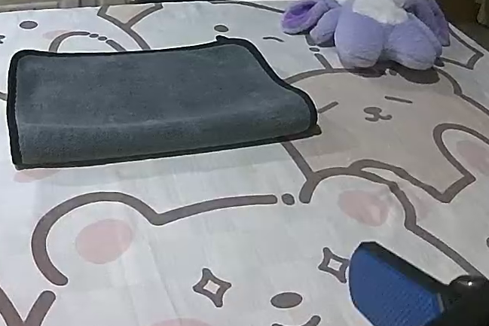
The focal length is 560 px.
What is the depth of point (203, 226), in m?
0.45
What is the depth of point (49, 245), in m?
0.42
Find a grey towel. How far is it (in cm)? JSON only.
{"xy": [157, 105], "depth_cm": 56.8}
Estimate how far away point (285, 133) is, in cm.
54.7
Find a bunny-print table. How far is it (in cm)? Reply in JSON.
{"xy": [240, 245], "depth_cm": 43.1}
